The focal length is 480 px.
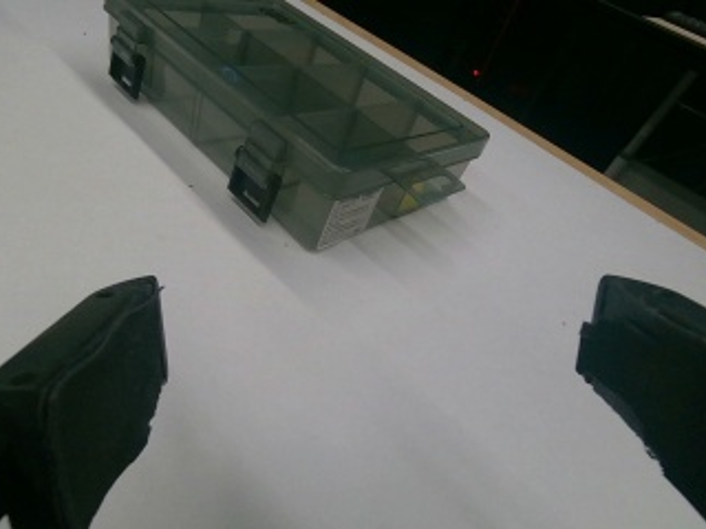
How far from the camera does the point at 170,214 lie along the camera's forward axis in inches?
8.20

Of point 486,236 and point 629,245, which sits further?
point 629,245

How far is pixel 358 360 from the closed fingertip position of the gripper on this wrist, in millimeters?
77

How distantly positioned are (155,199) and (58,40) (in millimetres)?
168

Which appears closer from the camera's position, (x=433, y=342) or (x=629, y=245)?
(x=433, y=342)

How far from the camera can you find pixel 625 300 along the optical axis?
0.285 ft

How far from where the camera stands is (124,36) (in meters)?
0.251

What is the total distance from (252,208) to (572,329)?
0.170 meters

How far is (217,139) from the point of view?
23.7cm

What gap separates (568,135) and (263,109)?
6.118ft

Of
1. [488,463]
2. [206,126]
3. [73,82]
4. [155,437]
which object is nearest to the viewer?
[155,437]

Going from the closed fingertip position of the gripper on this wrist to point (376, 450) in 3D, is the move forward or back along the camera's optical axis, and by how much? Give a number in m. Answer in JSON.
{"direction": "forward", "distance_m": 0.046}

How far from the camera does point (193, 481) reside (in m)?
0.131

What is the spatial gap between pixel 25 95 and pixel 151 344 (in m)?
0.227

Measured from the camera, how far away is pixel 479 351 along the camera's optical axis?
0.212 meters

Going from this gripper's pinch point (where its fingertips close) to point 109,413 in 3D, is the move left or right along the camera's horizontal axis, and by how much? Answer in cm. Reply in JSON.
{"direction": "left", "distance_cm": 4.0}

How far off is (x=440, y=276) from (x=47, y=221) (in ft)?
0.575

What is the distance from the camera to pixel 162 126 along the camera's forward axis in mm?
259

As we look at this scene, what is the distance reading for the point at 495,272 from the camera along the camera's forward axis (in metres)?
0.263

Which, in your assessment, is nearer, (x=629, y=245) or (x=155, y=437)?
(x=155, y=437)

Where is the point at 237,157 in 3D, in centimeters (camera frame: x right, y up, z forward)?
(-5.3, 4.9, 21.6)

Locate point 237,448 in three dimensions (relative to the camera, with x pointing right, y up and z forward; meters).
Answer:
(-0.035, -0.056, 0.142)

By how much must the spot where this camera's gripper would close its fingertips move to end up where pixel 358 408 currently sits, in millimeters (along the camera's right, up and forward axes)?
(-2, -42, 55)

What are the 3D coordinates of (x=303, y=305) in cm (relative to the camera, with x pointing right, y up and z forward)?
(-2.0, -1.7, 19.5)

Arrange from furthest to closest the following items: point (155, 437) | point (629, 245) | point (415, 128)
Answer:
point (629, 245)
point (415, 128)
point (155, 437)

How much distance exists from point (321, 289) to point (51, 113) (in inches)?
6.51

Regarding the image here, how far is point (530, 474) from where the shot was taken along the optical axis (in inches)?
6.80
